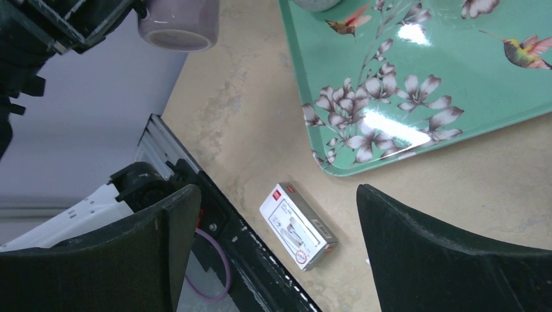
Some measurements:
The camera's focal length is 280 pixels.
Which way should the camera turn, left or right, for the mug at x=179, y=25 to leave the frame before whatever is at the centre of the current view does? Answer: Right.
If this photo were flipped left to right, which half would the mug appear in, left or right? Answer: Right.
